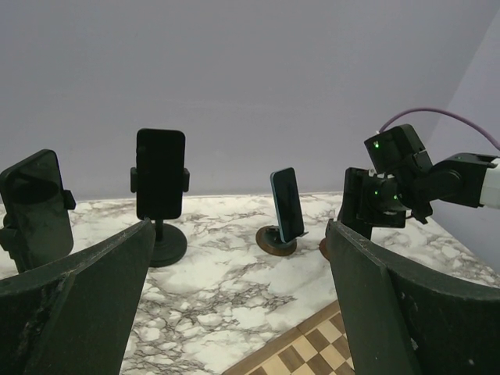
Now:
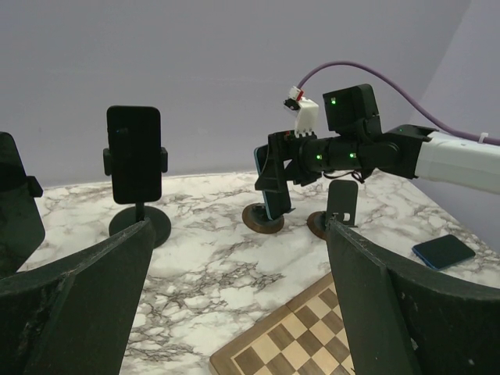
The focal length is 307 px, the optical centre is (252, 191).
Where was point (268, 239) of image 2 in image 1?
[280, 261]
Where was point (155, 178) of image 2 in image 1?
[177, 197]
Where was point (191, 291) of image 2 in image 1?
[204, 309]
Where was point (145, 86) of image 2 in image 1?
[170, 110]
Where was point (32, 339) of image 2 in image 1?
on the gripper
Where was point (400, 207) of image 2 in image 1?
[412, 235]
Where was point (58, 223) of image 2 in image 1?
[81, 236]
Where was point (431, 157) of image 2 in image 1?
moved
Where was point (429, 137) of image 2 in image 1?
moved
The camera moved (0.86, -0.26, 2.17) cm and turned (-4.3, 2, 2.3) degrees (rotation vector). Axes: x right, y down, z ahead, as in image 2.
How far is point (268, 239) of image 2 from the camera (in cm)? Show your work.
Same point in image 1: (280, 261)
Lens distortion: small
Corrected for the turn = (280, 261) rotated by (4.3, -2, -2.3) degrees = (271, 236)
Disparity in x = 271 - 268 = 3 px, too small to triangulate
Depth ~ 63.0 cm
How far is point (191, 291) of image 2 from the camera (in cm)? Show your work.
Same point in image 1: (204, 309)
Lens distortion: small
Corrected for the turn = (204, 309) rotated by (4.3, -2, -2.3) degrees = (199, 286)
Disparity in x = 199 - 191 = 8 px, too small to triangulate
Depth ~ 50.1 cm
